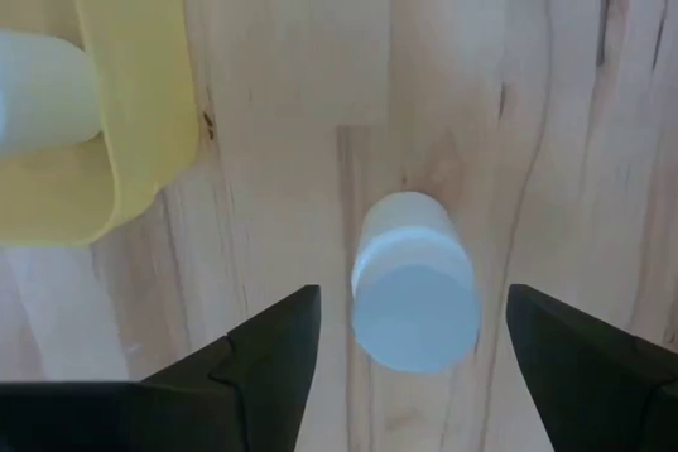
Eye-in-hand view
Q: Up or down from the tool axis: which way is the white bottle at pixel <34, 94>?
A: up
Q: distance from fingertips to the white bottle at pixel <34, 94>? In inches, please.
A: 5.2 in
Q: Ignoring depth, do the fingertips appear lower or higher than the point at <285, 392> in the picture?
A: higher
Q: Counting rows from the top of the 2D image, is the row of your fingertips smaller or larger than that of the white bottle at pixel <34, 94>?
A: larger
